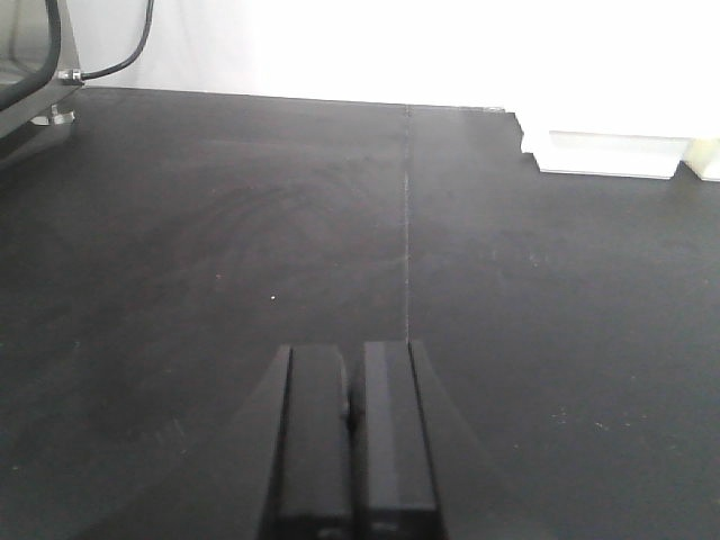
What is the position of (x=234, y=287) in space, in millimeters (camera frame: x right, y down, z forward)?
(-81, 30, 392)

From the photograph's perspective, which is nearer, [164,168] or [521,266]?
[521,266]

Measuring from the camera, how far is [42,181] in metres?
0.52

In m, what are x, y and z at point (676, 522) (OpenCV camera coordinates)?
(0.149, 0.126, 0.254)

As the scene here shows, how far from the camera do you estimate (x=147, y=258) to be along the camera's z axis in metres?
0.42

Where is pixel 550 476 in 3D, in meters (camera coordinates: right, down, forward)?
(0.098, 0.112, 0.273)

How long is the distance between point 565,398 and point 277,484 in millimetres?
278

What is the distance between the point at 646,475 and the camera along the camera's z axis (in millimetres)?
275

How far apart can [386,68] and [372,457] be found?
2.329 ft

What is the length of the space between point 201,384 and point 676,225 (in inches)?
16.38

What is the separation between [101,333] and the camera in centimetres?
35.0

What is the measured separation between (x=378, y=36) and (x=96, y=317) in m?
0.52

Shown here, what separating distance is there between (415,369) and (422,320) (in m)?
0.27

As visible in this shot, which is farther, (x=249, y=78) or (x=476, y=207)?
(x=249, y=78)

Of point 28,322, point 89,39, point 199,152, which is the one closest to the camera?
point 28,322

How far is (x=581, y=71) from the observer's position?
703 mm

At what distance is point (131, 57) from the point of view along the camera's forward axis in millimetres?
724

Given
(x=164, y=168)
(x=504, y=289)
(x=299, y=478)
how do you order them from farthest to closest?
(x=164, y=168), (x=504, y=289), (x=299, y=478)

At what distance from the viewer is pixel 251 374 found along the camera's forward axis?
32.4 centimetres

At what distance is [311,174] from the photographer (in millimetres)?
553

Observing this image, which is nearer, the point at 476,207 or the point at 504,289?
the point at 504,289

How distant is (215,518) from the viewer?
2.54 inches

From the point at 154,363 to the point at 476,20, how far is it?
57.5cm
